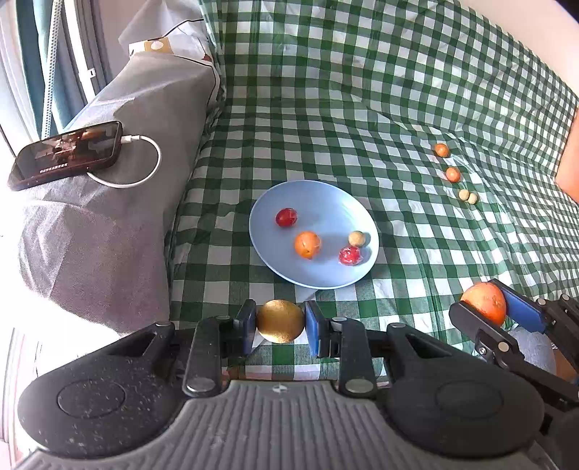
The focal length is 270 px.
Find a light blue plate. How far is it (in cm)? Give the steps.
Position in the image: (328, 211)
Edge pixels: (256, 201), (371, 267)
Span in the image = √((371 − 256)² + (267 − 201)²) = 133 px
True span ≈ 19.6 cm
Depth = focal length × true span ÷ span in the image = 270 × 19.6 ÷ 133 = 39.8 cm
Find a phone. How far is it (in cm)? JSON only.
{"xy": [87, 149], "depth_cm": 23.1}
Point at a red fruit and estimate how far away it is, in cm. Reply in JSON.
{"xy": [286, 217], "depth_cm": 39.5}
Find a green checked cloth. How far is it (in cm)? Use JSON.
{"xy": [344, 95], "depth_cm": 60.4}
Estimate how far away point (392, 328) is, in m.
0.09
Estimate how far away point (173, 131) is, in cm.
34.8
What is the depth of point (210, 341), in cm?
8.0
